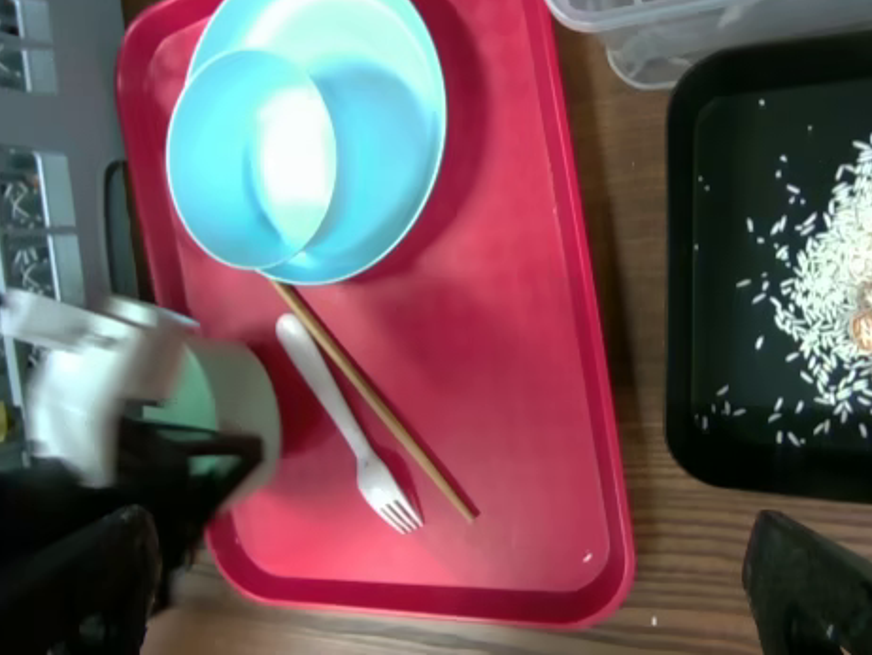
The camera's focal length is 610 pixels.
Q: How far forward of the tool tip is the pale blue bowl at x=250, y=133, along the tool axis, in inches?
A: Something like 12.7 inches.
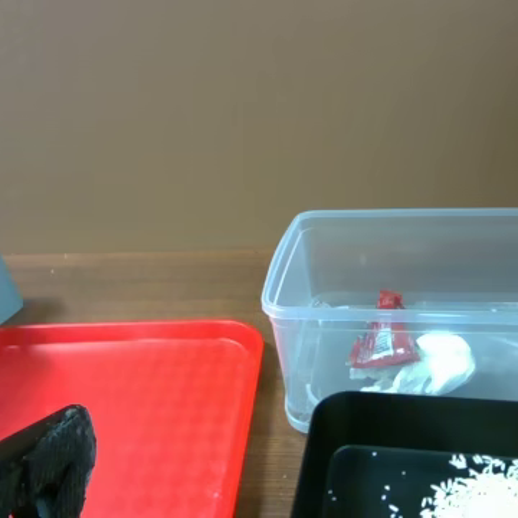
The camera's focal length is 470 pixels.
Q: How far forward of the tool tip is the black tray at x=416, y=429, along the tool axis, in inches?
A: Something like 6.4 inches.
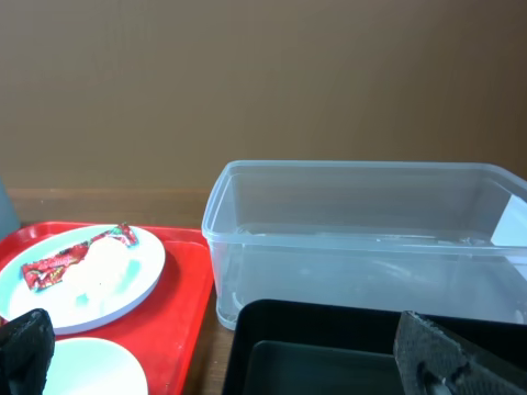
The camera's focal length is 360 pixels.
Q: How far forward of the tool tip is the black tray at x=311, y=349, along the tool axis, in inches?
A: Something like 6.1 inches.
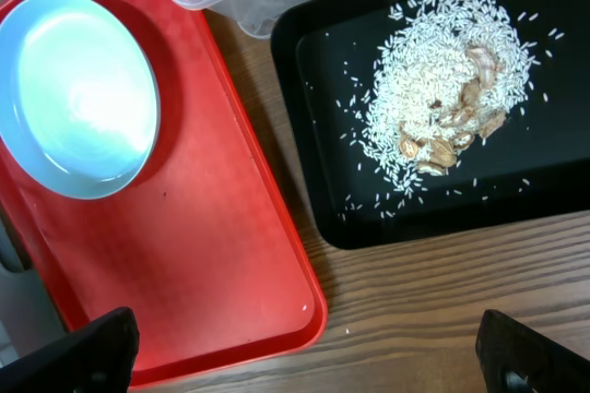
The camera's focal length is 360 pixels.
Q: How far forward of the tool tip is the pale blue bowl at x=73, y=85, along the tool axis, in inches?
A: Something like 11.0 inches.
